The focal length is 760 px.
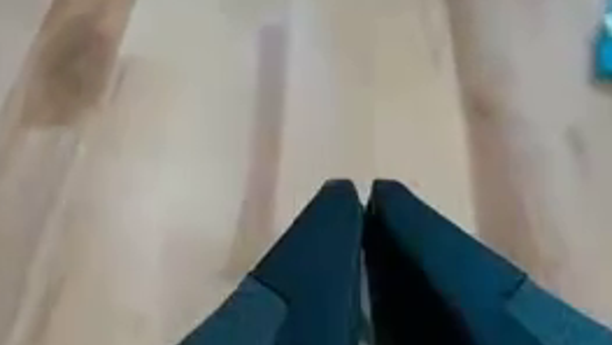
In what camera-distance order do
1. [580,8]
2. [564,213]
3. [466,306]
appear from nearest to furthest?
[466,306] < [564,213] < [580,8]

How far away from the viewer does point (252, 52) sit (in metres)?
0.412

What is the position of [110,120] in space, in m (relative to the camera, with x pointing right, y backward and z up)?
(-0.096, -0.371, 0.026)

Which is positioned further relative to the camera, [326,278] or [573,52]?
[573,52]

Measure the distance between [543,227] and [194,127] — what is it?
17.2 cm

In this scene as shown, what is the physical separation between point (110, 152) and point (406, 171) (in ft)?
0.462

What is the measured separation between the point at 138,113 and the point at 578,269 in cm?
21.9

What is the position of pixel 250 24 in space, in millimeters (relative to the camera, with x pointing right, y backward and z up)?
(-32, -426, 85)

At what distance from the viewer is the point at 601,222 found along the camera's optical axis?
35.6 cm

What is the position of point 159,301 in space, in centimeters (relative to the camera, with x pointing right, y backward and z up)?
(-5.9, -31.0, -5.1)

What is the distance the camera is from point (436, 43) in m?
0.429

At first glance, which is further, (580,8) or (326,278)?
(580,8)

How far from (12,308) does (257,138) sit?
134 mm

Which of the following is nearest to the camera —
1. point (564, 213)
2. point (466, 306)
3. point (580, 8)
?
point (466, 306)

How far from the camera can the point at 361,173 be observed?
0.363 meters

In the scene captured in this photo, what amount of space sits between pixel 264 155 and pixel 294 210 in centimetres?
3.6

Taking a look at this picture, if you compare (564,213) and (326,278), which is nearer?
(326,278)

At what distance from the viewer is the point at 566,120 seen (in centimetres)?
39.8

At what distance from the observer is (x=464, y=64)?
421mm

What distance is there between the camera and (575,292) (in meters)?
0.331

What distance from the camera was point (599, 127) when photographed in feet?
1.300

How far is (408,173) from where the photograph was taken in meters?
0.365

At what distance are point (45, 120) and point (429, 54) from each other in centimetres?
20.8
